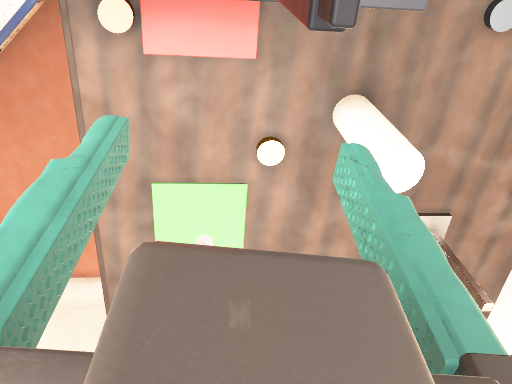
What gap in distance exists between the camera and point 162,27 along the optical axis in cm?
36.6

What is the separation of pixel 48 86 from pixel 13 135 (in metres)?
0.212

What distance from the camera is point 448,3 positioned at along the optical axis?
38.4cm

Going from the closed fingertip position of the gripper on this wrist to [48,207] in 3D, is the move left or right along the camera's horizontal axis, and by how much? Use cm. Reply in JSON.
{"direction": "left", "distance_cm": 4.2}

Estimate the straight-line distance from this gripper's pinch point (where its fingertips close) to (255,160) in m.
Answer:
0.278

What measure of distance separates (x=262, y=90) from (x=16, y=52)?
44.83 inches

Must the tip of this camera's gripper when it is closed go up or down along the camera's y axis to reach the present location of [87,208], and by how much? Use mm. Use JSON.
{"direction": "down", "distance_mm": 21}

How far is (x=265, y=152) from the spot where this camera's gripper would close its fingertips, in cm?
26.4

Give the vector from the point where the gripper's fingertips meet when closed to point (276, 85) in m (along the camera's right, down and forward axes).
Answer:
(0.027, -0.084, 0.238)

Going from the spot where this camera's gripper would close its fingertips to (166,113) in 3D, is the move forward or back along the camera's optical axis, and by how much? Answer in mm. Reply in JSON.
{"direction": "forward", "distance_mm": 241}

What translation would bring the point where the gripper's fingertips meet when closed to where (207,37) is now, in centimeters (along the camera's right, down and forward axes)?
(-3.4, -11.8, 20.6)

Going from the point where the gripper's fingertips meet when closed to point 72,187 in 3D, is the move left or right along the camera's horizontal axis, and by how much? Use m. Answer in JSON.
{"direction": "left", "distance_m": 0.041}

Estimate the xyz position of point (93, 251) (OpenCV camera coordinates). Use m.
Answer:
(-0.620, 0.227, 1.642)

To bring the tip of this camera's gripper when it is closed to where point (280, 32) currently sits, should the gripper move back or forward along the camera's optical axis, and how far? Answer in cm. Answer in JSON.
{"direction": "forward", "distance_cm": 21.4}

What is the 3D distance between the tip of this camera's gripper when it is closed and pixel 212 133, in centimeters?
26.2

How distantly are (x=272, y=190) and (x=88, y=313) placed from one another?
1.299 metres

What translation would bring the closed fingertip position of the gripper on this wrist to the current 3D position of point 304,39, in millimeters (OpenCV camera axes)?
(52, -121, 219)

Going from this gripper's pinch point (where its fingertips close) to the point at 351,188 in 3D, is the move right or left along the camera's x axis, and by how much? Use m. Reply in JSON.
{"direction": "right", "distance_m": 0.041}

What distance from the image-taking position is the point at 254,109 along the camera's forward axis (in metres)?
0.416

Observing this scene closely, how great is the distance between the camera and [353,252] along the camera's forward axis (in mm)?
524
